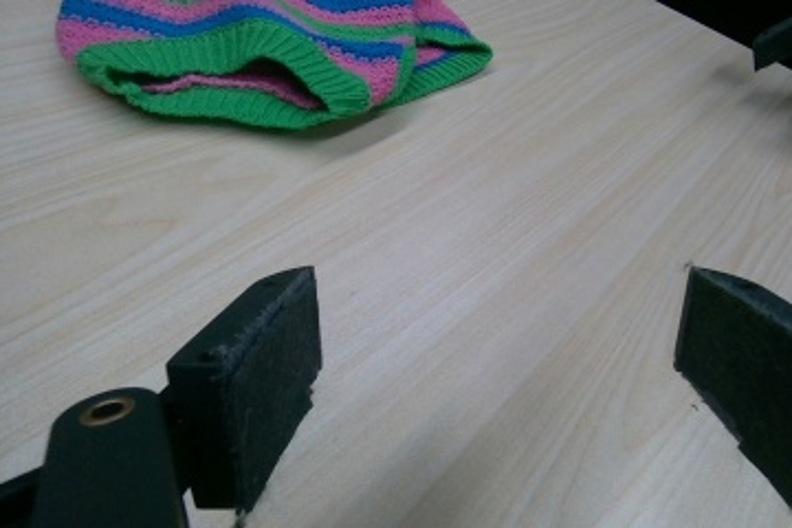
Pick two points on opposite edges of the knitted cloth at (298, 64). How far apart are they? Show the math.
Real size ≈ 19.7 cm
Endpoints: (75, 64), (485, 64)
Size in pixels = 485 − 75 = 410 px
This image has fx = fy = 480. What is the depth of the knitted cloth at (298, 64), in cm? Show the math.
Distance = focal length × real size / size in pixels = 480 × 19.7 / 410 = 23.1 cm
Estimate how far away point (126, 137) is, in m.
0.196
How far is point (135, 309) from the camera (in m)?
0.151
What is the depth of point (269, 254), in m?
0.174
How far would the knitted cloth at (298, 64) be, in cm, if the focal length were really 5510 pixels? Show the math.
Distance = focal length × real size / size in pixels = 5510 × 19.7 / 410 = 264.7 cm
